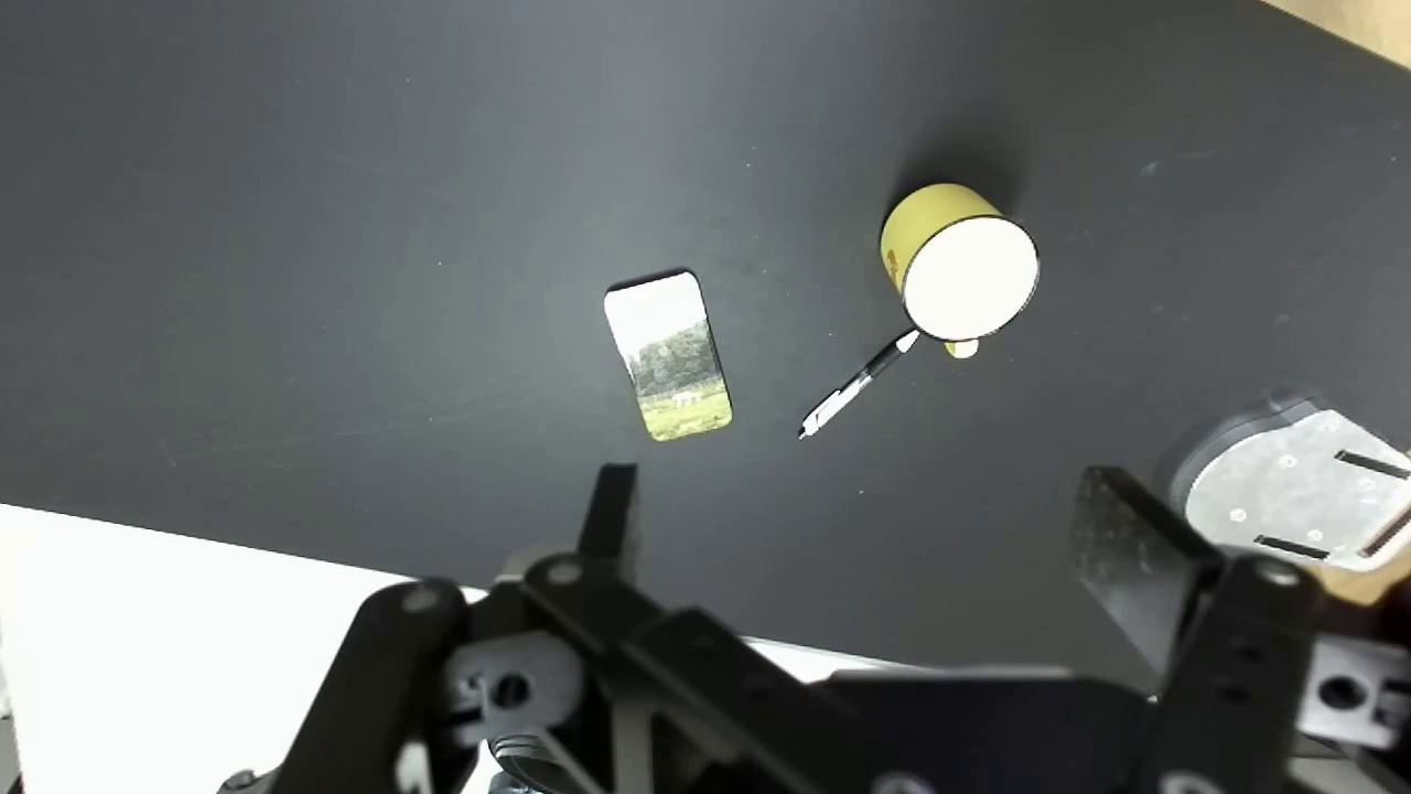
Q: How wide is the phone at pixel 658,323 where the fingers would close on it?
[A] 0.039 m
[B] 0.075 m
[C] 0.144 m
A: B
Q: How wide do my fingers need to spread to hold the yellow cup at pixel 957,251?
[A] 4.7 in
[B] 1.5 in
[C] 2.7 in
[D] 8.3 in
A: A
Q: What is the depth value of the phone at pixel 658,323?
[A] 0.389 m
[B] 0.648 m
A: B
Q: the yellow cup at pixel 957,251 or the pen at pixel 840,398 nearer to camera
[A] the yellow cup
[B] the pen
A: A
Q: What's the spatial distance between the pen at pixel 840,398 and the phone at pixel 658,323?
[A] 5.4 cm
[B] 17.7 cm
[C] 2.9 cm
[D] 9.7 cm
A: B
